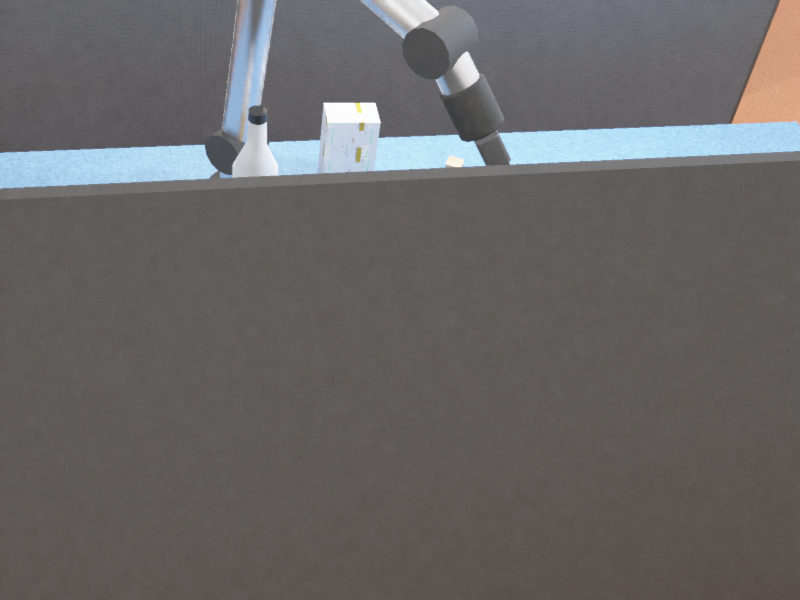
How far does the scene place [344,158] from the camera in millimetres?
2105

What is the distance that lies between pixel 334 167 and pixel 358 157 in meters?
0.049

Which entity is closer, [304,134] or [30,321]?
[30,321]

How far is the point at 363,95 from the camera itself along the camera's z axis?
2523mm

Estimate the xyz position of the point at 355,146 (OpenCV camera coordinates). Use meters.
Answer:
(-0.083, -0.285, 2.090)

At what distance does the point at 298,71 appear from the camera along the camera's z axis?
2439 millimetres

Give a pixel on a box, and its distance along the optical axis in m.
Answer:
(348, 137), 2.073 m

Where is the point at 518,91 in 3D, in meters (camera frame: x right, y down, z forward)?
(0.276, -0.485, 2.616)

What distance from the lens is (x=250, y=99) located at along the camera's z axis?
191.9 cm

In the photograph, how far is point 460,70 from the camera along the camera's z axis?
1.626 m

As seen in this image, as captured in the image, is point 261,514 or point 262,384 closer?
point 262,384

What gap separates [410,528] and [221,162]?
72.4 centimetres

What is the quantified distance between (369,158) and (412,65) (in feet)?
1.624

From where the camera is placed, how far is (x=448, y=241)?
1438 mm

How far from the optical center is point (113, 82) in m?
2.353

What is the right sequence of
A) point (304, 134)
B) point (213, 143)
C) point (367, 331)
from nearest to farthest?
point (367, 331)
point (213, 143)
point (304, 134)

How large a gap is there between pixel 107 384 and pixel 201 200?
1.072 feet

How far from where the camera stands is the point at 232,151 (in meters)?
1.977
